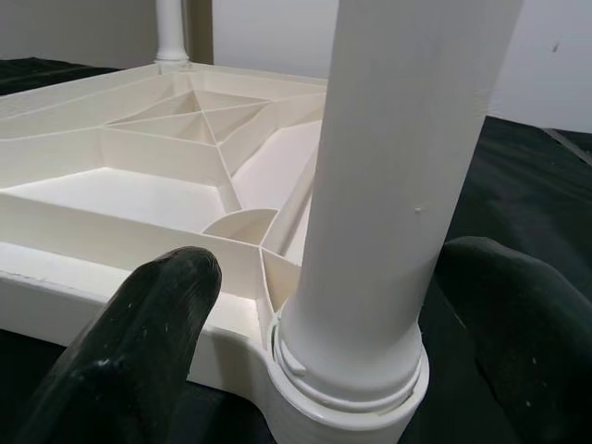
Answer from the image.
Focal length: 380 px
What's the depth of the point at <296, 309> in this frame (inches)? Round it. 4in
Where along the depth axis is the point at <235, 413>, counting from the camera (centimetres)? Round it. 12cm
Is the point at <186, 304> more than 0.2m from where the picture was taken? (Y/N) N
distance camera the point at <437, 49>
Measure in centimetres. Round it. 6cm
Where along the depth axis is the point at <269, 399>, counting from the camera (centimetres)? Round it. 10cm
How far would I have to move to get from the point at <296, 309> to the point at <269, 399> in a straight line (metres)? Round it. 0.03m
